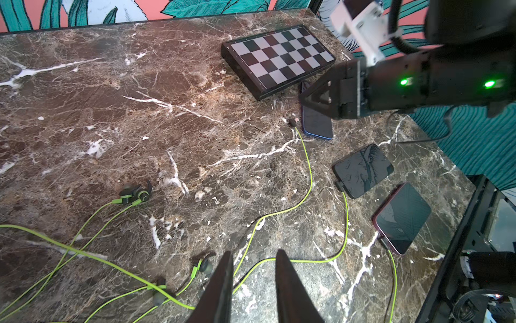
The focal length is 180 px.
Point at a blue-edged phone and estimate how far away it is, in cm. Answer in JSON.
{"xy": [318, 127], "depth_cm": 39.5}
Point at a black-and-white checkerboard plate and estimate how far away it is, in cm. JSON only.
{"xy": [273, 59], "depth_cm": 41.3}
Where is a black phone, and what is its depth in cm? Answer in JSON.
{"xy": [362, 168], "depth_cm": 37.9}
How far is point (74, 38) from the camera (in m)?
0.32
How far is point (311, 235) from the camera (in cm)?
29.4
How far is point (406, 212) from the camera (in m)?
0.36
